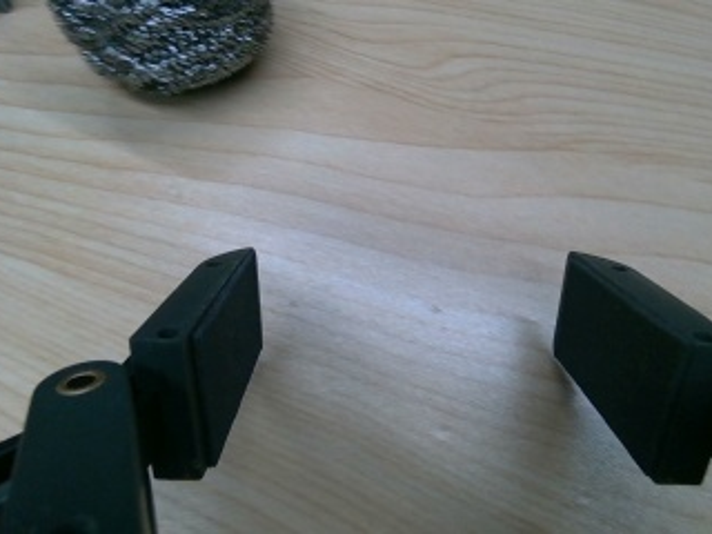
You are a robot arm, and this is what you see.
### So how far away from us is point 539,390 in this picture in inches? Number only.
4.3

### Need to know the nearer one: point 377,45 or the steel wool near 163,38.
steel wool near 163,38

### which one closer to camera, point 459,272 or point 167,477?
point 167,477

### depth of point 557,236
I need it in inches. Number only.
5.0

### depth of point 190,386
I need it in inches. Number only.
2.6

### How far is point 604,386 from where the picture was taken in inches? Number only.
3.1

